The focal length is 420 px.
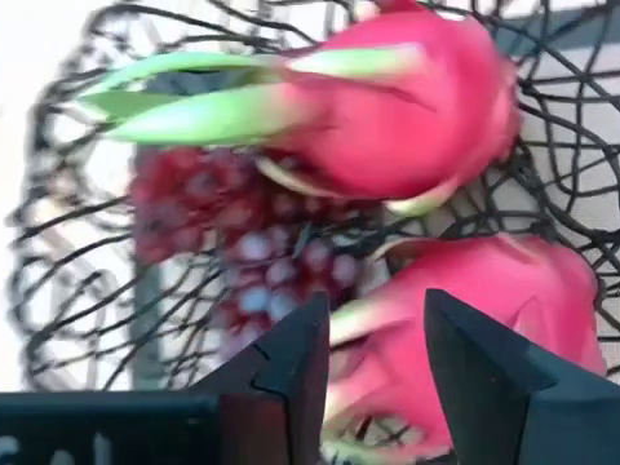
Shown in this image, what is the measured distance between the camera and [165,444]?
0.123ft

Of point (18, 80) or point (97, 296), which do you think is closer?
point (97, 296)

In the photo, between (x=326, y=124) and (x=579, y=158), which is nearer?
(x=326, y=124)

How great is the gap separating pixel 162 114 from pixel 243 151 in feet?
0.288

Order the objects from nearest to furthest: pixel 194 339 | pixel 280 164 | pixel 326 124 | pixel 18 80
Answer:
pixel 326 124 < pixel 280 164 < pixel 194 339 < pixel 18 80

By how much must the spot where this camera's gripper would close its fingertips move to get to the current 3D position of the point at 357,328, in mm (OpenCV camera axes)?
(2, 19, 60)

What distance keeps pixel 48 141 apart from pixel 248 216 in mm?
101

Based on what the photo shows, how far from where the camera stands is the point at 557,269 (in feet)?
0.504

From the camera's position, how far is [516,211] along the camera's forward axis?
0.787 feet

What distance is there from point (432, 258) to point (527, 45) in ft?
0.528

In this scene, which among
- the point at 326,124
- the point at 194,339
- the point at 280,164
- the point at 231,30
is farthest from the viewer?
the point at 231,30

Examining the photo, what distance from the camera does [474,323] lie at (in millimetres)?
82

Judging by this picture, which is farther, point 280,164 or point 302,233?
point 302,233

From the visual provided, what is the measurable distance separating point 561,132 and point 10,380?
42.2 cm

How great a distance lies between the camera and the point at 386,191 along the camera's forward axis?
0.191 m

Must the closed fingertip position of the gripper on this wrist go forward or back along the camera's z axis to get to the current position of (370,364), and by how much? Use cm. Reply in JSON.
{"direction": "forward", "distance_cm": 7.0}

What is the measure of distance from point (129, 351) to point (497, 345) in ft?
0.956

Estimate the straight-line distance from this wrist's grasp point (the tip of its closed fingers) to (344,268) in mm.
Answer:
122

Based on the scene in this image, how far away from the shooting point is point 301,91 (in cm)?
15.7

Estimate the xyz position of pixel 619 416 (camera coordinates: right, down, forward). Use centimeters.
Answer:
(3.1, 1.9, 4.0)

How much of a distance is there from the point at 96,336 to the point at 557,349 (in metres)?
0.300

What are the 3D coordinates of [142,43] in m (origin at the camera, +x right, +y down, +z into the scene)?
(-0.127, -0.145, 0.328)

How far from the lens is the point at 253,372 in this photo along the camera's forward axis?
0.065 meters

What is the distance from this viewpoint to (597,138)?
0.745ft

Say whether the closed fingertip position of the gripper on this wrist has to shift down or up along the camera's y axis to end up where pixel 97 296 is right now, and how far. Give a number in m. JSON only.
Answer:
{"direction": "down", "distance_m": 0.027}

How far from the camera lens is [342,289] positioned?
233 millimetres

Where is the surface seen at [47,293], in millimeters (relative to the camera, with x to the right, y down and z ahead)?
(-200, 47, 330)
